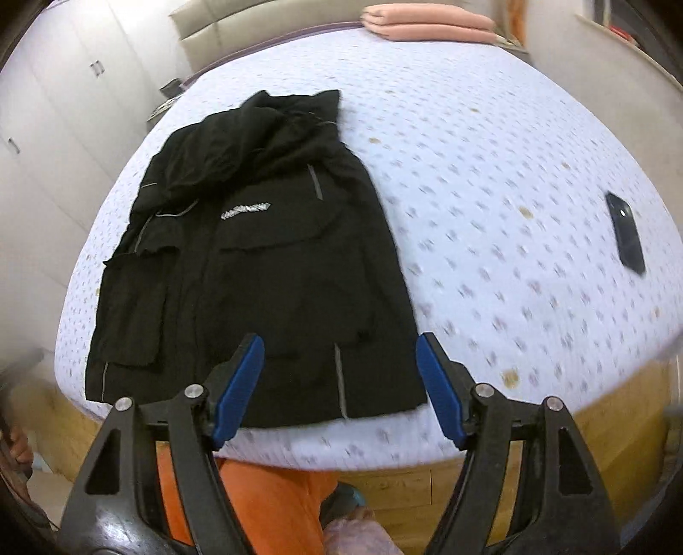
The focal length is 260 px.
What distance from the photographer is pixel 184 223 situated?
0.366m

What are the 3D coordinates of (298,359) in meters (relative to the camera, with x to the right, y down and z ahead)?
(-0.037, 0.082, 0.240)

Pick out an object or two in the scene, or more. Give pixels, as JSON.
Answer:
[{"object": "phone", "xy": [626, 233]}]

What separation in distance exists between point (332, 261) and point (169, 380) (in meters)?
0.255

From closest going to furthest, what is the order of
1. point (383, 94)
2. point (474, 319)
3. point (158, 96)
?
point (474, 319) → point (383, 94) → point (158, 96)

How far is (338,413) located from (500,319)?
200mm

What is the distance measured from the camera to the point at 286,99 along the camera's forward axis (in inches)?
18.22

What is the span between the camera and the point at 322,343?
245 millimetres

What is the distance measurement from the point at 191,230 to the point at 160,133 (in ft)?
2.846

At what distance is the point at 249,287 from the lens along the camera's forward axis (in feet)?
0.946

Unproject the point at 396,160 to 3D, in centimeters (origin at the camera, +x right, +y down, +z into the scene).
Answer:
(9.6, -18.5, 38.4)

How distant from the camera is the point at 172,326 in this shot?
0.949ft

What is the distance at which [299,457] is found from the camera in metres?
0.212

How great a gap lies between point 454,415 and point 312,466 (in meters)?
0.211

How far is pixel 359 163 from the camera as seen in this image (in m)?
0.342

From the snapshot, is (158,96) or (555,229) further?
(158,96)

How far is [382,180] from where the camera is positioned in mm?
363
